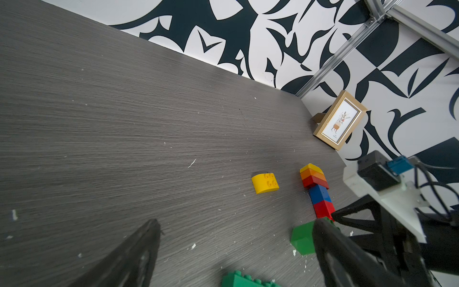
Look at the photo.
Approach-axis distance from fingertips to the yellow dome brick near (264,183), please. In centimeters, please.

~18.8cm

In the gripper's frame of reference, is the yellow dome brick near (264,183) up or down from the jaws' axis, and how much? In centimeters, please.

down by 13.5cm

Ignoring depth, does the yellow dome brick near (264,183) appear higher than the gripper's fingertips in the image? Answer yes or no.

yes

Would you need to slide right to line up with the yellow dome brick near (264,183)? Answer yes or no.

yes

